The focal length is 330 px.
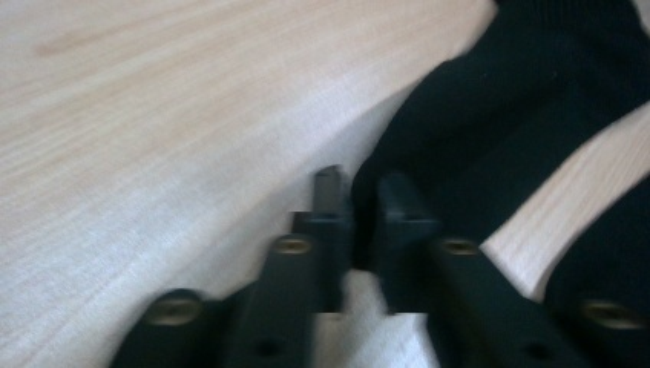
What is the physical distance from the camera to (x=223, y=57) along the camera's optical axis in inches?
5.57

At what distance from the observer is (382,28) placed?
161 millimetres

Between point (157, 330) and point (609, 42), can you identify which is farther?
point (609, 42)

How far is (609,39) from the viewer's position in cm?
17.3

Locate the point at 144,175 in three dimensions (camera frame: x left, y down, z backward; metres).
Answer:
(0.064, -0.003, -0.117)

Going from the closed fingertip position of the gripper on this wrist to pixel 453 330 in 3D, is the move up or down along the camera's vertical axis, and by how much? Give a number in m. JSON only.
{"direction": "down", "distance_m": 0.020}

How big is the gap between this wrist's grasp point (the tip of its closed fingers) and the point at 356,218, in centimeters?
1.4

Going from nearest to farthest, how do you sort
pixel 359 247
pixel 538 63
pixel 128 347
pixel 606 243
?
pixel 128 347 → pixel 359 247 → pixel 606 243 → pixel 538 63

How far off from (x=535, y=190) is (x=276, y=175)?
10.1 cm

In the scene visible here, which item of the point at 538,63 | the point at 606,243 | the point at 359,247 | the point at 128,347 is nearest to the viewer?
the point at 128,347

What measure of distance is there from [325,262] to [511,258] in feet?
0.27

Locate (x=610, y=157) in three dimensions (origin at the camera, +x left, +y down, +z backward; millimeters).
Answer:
(-130, -12, -150)

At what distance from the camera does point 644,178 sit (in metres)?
0.15

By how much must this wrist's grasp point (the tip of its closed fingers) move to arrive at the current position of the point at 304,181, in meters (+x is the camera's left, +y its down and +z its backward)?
(0.017, -0.008, -0.011)

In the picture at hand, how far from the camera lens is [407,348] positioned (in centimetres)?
10.7

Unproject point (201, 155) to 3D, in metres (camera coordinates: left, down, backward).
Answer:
(0.046, -0.011, -0.123)

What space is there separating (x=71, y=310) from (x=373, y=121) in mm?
122

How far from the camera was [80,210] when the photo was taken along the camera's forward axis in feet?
0.36

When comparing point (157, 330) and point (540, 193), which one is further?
point (540, 193)

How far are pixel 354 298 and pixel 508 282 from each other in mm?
57

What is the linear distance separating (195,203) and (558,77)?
0.571 ft

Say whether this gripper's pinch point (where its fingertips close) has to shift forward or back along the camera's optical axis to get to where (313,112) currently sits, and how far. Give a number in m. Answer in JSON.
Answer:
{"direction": "forward", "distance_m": 0.023}

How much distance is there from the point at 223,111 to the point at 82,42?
6.6cm

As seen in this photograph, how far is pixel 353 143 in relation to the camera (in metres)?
0.13

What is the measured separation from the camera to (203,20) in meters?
0.15

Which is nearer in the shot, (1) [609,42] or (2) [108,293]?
(2) [108,293]

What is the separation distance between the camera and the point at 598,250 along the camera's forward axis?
0.374 ft
